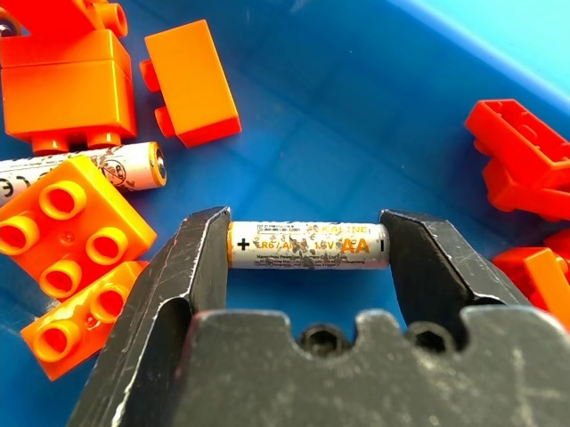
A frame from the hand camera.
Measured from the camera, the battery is 104 millimetres away.
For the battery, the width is 14 millimetres.
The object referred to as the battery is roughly 48 millimetres long.
